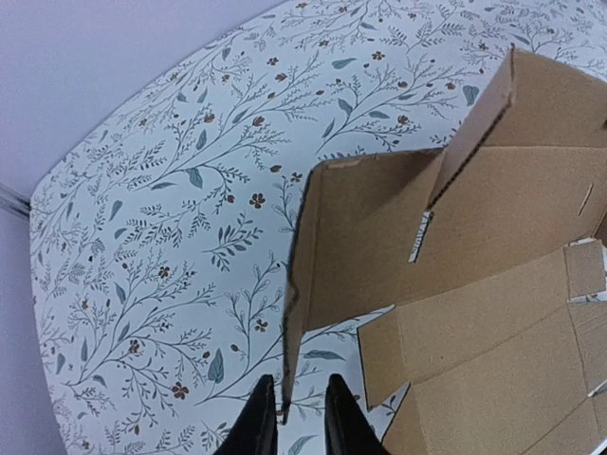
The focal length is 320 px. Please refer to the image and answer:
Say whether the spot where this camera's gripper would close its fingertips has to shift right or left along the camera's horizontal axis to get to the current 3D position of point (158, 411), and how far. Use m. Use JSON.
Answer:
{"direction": "left", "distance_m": 0.144}

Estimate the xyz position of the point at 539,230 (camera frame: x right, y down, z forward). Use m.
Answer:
(0.165, 0.006, 0.182)

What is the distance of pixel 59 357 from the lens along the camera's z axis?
1.065 ft

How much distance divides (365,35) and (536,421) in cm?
46.2

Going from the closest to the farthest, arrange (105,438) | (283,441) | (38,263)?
(283,441) → (105,438) → (38,263)

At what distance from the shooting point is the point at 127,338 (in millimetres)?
308

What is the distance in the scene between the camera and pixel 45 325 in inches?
13.80

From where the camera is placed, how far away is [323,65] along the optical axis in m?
0.38

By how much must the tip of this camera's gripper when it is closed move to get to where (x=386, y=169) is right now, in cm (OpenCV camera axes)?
(3.0, -7.1, 1.6)

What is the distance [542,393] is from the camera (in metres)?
0.17

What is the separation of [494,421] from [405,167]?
0.20 m

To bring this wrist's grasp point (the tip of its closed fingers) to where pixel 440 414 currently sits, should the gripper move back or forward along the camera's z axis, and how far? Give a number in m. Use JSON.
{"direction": "forward", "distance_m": 0.084}

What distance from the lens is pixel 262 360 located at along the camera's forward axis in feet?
0.87

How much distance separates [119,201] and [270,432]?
1.309ft

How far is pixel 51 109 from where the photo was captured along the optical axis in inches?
15.90

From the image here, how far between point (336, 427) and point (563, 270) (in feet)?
0.83

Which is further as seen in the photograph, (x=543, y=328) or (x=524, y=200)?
(x=543, y=328)

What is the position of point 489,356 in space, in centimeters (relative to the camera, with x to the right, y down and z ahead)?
(13.3, 9.5, 18.8)

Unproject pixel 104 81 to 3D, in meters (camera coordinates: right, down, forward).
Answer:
(-0.320, -0.230, 0.428)

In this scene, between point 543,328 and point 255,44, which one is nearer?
point 543,328

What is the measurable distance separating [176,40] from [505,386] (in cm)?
59.9

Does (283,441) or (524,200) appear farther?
(283,441)

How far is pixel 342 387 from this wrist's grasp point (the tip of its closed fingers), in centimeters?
1.7

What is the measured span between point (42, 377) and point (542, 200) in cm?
59.3

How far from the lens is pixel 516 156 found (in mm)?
123

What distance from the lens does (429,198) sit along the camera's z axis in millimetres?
127

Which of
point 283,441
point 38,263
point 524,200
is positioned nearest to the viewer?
point 524,200
